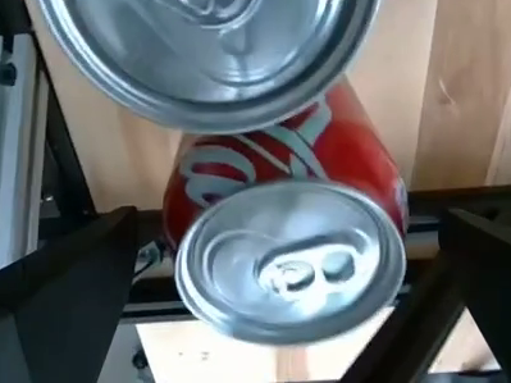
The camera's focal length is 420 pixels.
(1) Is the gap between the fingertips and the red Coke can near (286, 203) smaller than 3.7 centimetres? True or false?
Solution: True
